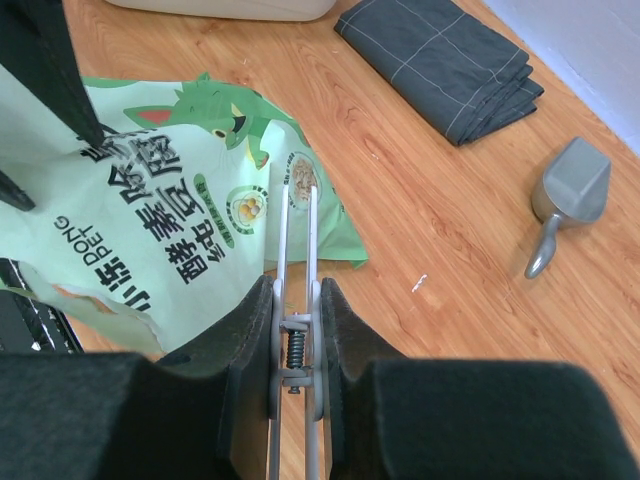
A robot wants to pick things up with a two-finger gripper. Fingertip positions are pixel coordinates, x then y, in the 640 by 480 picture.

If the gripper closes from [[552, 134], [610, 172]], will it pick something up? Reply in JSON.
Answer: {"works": false, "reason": "slips"}

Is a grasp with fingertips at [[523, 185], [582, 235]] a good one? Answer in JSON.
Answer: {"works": true}

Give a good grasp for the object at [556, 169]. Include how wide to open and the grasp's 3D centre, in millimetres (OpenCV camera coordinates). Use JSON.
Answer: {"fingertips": [[520, 188], [580, 238]], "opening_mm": 90, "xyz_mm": [279, -29, 462]}

